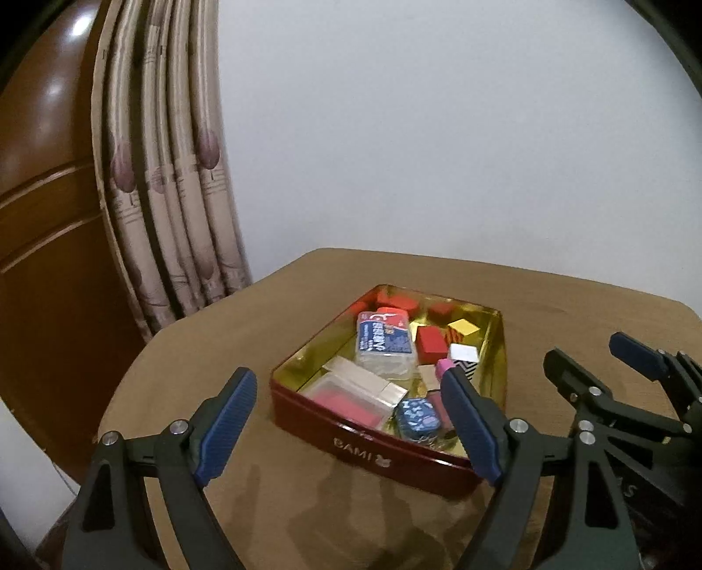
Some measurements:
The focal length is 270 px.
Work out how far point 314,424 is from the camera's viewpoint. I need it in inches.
About 7.1 inches.
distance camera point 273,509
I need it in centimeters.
About 14.3 centimeters.
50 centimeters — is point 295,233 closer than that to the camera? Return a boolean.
False
